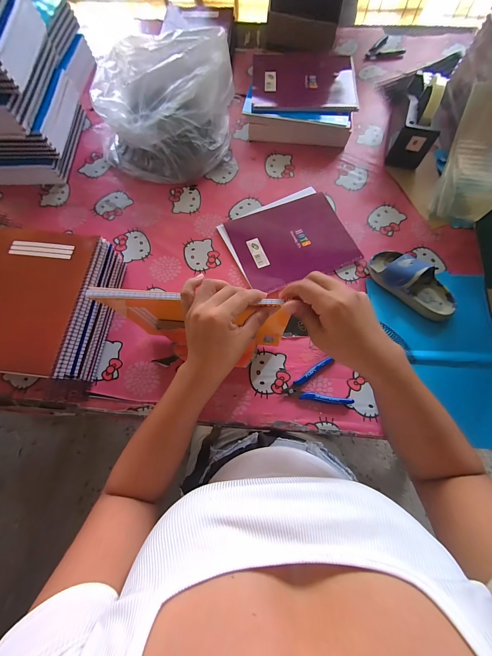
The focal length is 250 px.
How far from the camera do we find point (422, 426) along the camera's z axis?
282mm

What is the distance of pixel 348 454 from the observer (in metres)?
1.22

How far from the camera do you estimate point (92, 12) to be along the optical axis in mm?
1212

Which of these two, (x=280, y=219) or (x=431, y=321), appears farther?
(x=280, y=219)

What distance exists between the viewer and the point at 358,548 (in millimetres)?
177

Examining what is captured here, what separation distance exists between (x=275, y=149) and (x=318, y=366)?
22.15 inches

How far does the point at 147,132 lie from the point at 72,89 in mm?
246

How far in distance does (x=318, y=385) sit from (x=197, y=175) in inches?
21.59

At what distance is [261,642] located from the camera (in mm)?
139

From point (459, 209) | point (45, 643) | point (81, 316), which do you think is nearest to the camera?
point (45, 643)

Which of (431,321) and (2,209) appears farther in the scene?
(2,209)

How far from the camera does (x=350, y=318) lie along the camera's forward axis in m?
0.24

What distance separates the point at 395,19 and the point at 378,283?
1.65 meters

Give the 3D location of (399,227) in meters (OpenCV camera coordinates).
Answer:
(0.348, -0.227, 0.573)

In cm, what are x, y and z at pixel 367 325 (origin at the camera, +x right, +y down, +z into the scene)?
(11.9, -0.3, 25.0)

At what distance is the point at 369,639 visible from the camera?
138 mm

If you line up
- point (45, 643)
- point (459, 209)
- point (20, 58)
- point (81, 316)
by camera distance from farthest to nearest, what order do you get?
point (459, 209), point (20, 58), point (81, 316), point (45, 643)

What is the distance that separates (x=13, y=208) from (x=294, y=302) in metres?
0.74

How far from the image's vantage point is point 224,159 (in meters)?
0.62

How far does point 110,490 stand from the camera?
11.55 inches

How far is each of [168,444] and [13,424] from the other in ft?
5.05

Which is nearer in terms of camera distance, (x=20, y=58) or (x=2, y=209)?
(x=20, y=58)

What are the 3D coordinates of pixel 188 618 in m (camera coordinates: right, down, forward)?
(-0.033, 0.168, 0.147)
